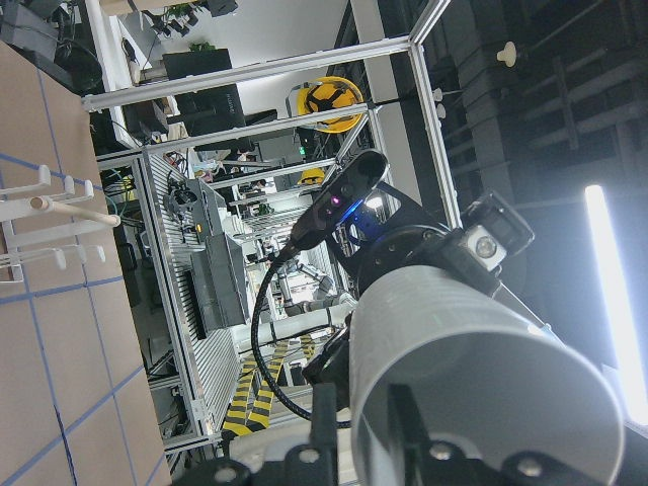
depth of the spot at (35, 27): 101.6 centimeters
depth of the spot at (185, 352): 179.9 centimeters
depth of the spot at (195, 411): 180.3 centimeters
